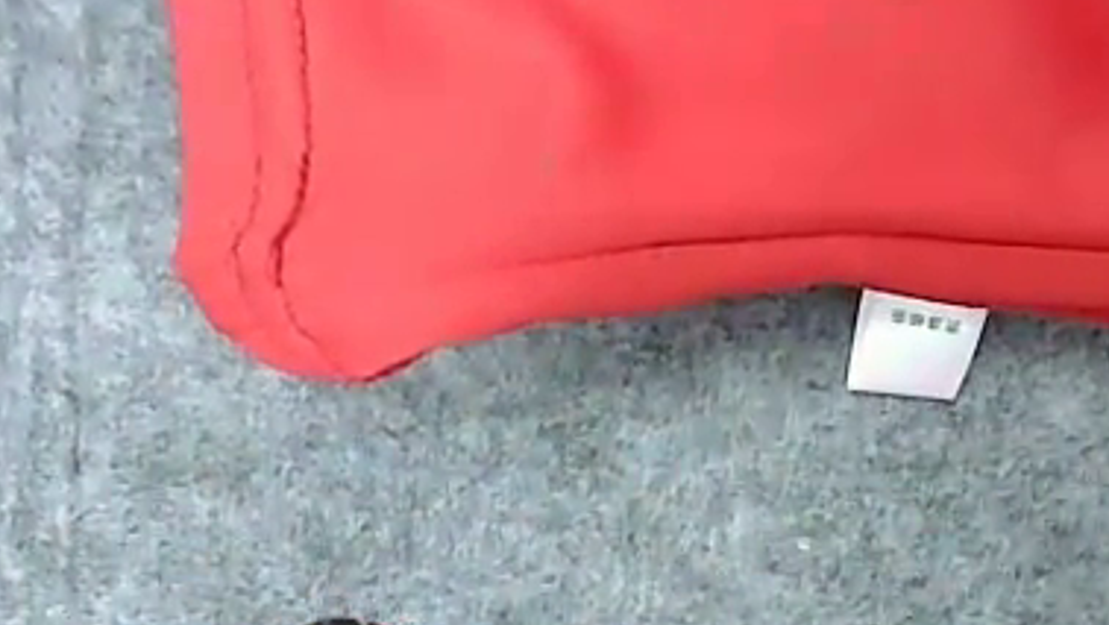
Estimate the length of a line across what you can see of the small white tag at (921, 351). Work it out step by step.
True size: about 1.7 cm
Endpoints: (851, 339), (973, 360)
Size in the image = sqrt((973 - 851)^2 + (360 - 339)^2) = 124 px
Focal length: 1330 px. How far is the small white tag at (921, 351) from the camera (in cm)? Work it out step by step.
Distance = focal length * true size / size in the image = 1330 * 1.7 / 124 = 18.2 cm
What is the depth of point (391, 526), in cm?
19.0
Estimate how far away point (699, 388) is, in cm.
18.3
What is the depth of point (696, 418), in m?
0.18
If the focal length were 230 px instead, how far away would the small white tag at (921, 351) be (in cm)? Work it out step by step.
Distance = focal length * true size / size in the image = 230 * 1.7 / 124 = 3.2 cm
